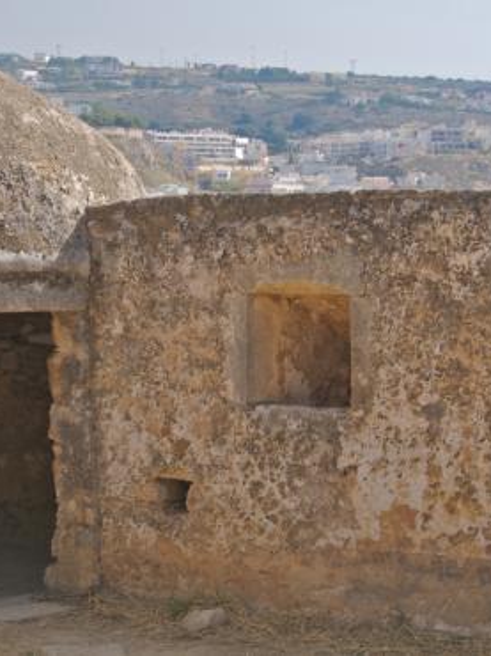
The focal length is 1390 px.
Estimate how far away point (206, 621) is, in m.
6.54
